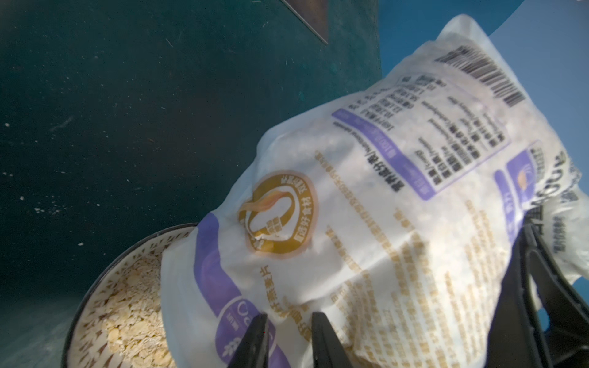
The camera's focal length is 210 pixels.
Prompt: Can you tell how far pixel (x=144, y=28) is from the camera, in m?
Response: I'd say 0.158 m.

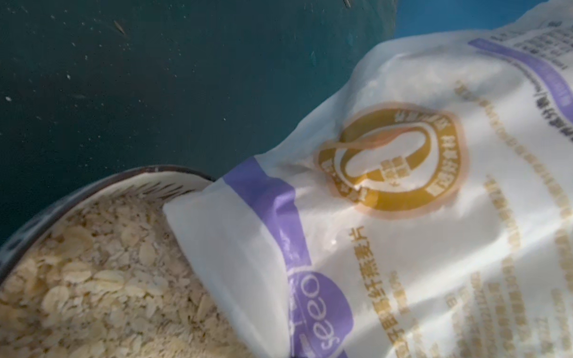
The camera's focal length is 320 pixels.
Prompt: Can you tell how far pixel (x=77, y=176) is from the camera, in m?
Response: I'd say 0.132 m.

